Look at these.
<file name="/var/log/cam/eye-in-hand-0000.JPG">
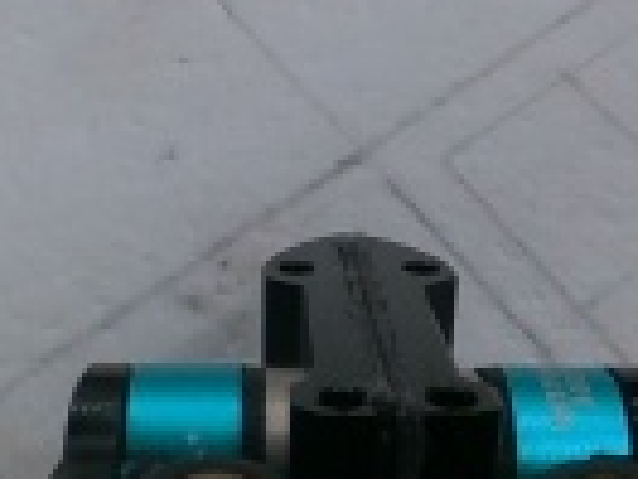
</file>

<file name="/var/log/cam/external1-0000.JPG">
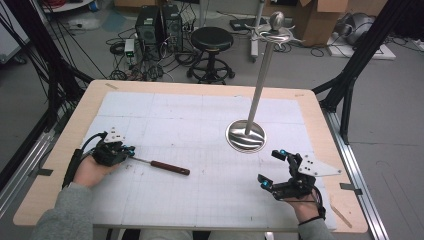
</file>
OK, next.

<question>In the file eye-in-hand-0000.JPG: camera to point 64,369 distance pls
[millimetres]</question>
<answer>112 mm</answer>
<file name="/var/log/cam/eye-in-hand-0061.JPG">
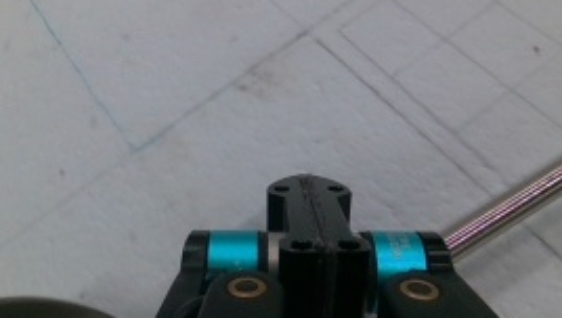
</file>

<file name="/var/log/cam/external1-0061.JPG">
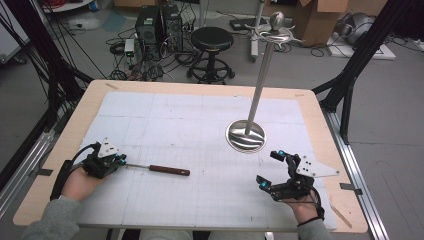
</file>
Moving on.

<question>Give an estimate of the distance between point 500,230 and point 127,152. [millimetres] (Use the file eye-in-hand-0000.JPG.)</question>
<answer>44 mm</answer>
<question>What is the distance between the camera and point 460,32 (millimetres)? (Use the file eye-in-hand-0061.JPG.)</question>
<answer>134 mm</answer>
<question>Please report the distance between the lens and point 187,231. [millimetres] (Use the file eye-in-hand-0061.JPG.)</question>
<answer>116 mm</answer>
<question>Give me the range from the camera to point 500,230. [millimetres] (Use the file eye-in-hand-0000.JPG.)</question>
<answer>120 mm</answer>
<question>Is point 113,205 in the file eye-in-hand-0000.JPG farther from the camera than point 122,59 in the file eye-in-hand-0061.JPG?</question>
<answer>Nope</answer>
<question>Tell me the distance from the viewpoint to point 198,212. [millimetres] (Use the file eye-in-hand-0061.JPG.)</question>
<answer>119 mm</answer>
